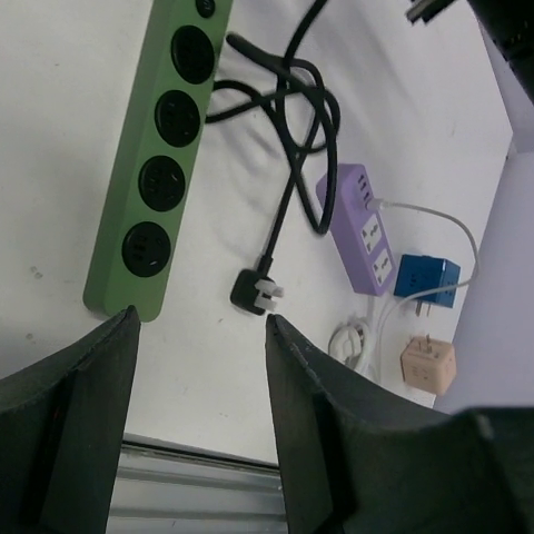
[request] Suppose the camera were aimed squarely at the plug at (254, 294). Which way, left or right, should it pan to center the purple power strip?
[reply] Right.
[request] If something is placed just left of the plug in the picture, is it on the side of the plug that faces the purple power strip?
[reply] No.
